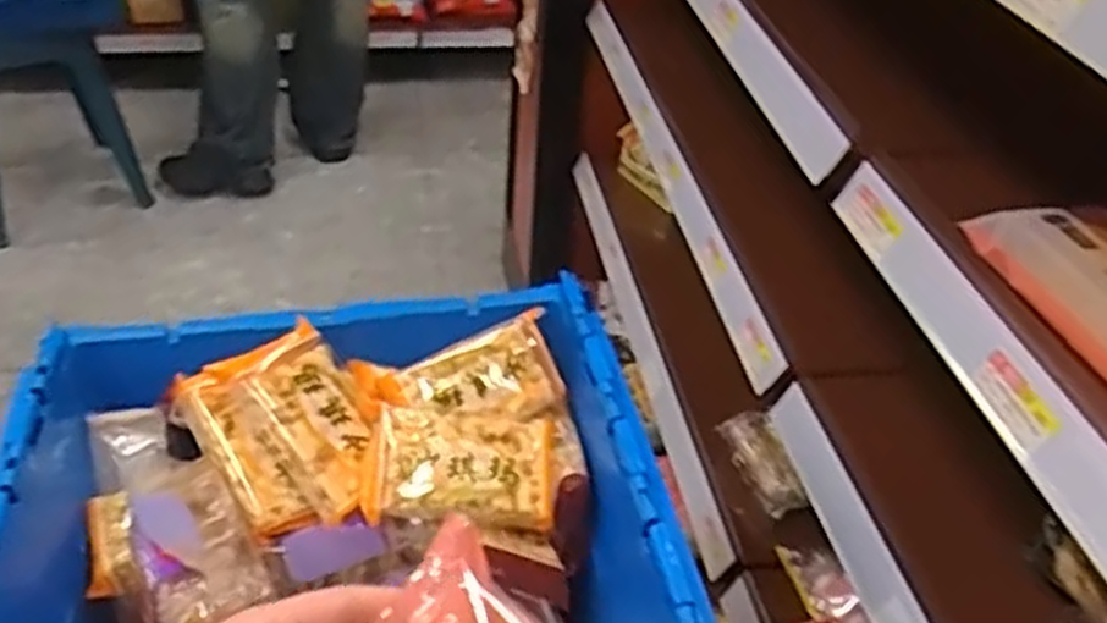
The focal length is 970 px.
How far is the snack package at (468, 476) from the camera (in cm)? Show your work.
Edge pixels: (370, 460), (554, 474)
Actual size: about 12.8 cm
Apparent size = sqrt((554 - 370)^2 + (474 - 460)^2) = 185 px
Depth = focal length * actual size / apparent size = 970 * 12.8 / 185 = 67.1 cm
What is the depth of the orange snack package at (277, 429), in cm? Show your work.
Edge pixels: (231, 356), (340, 522)
Actual size: about 13.7 cm
Apparent size = sqrt((340 - 231)^2 + (522 - 356)^2) = 199 px
Depth = focal length * actual size / apparent size = 970 * 13.7 / 199 = 66.8 cm
